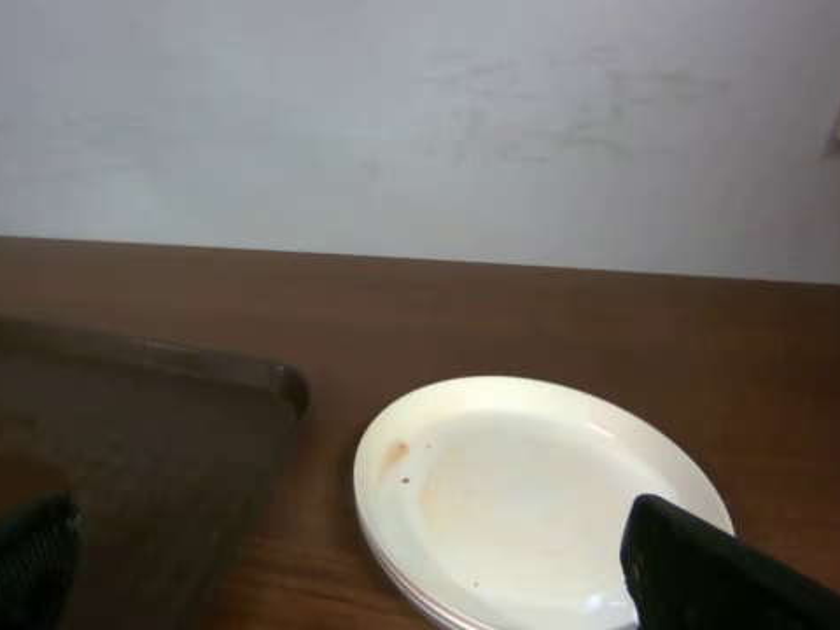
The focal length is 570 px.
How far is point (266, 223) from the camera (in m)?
0.638
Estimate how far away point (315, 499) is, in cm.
32.3
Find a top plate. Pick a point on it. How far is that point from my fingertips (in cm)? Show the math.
Where the fingertips would meet: at (347, 521), depth ≈ 9.5 cm
Top plate: at (538, 490), depth ≈ 31.6 cm
Ahead = object depth - fingertip depth = 31.6 - 9.5 = 22.1 cm
Right of the fingertips ≈ 10.6 cm
Down from the fingertips ≈ 6.5 cm
Straight-line distance = sqrt(ahead^2 + right^2 + down^2) = sqrt(22.1^2 + 10.6^2 + 6.5^2) = 25.4 cm
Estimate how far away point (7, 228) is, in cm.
70.0
